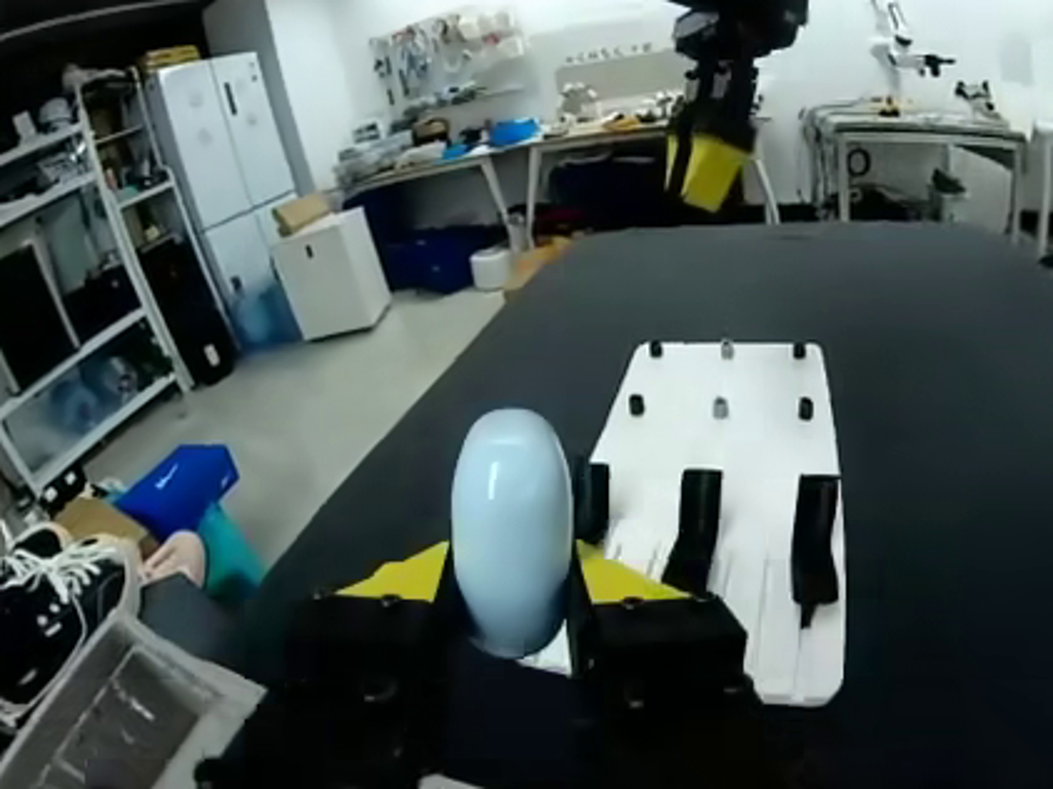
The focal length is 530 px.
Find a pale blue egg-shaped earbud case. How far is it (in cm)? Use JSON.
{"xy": [510, 488], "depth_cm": 9.7}
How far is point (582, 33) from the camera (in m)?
2.778
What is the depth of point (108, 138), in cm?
225.1
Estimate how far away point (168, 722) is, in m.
0.182
